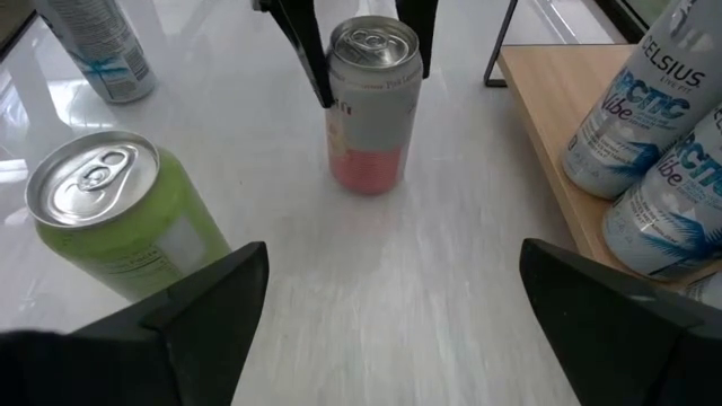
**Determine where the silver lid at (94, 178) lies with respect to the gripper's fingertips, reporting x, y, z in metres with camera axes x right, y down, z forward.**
(-0.130, -0.030, 0.053)

